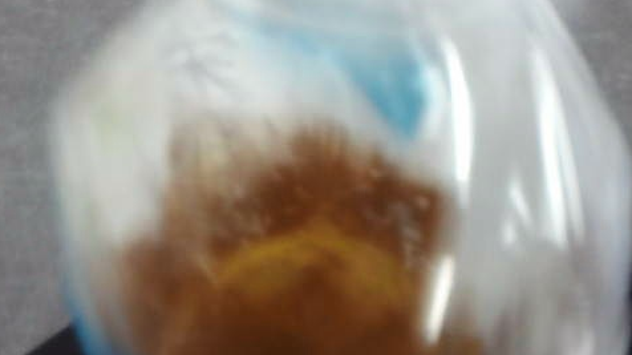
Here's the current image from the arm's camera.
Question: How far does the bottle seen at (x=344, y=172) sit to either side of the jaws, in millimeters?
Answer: Maybe 28 millimeters right.

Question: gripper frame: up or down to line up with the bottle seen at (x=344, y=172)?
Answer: The gripper should go down.

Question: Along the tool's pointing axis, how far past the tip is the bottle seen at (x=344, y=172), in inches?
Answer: 7.9 inches.

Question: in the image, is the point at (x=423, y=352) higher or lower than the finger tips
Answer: In the image, the point at (x=423, y=352) appears lower than the finger tips.

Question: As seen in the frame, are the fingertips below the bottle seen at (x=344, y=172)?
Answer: Yes.

